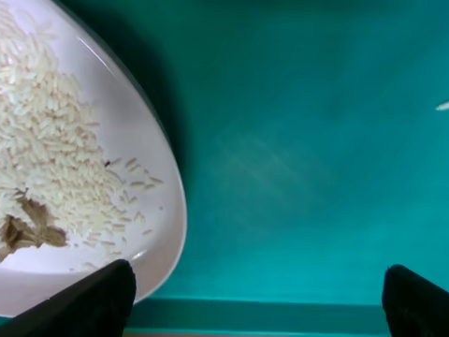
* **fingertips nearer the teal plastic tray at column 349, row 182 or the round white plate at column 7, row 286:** the teal plastic tray
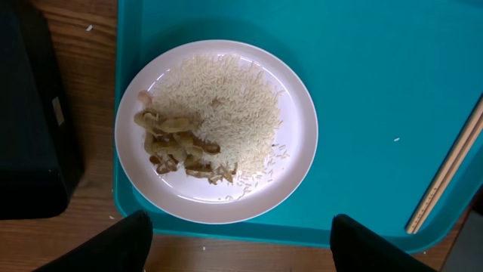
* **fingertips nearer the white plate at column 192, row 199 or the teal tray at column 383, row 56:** the white plate
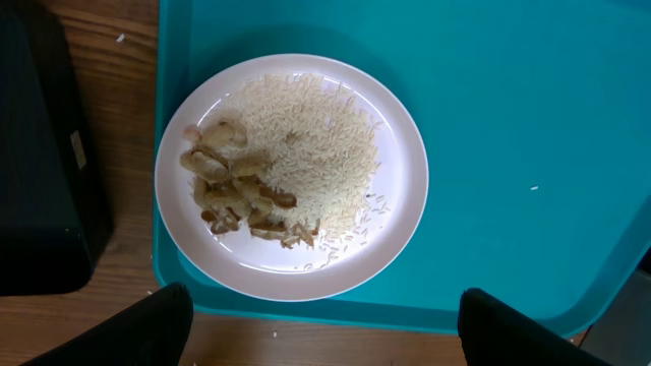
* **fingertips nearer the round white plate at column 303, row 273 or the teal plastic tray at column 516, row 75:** the round white plate
